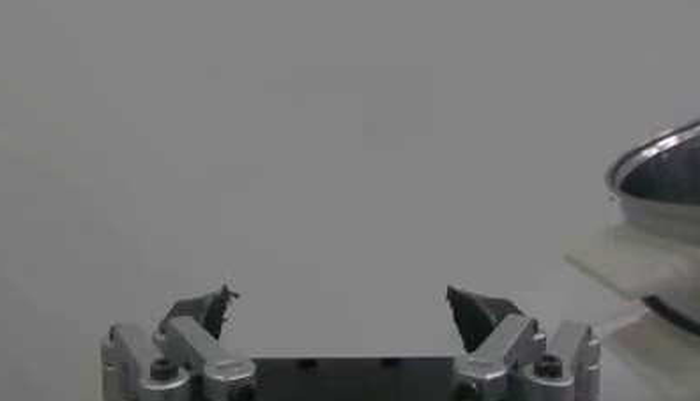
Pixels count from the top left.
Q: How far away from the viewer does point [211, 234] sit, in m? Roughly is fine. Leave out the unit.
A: 0.60
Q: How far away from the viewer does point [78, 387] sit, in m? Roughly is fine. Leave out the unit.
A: 0.62
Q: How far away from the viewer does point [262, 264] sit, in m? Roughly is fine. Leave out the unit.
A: 0.61
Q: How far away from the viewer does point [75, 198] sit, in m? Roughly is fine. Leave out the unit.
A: 0.58
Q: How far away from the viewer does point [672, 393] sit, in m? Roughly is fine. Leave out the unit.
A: 0.32
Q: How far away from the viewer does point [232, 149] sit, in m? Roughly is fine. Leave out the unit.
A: 0.58
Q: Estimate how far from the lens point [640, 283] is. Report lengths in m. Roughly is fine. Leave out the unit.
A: 0.31
